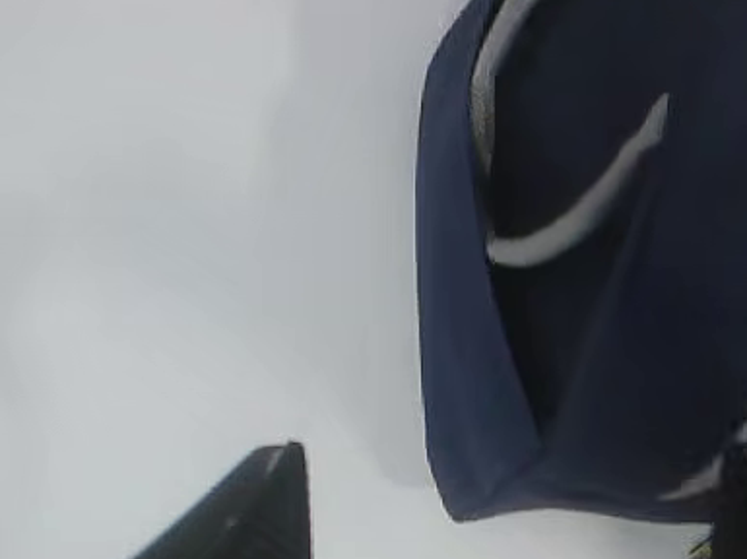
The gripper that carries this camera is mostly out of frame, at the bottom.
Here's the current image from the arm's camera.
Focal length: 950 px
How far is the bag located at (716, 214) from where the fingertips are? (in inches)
6.4 inches

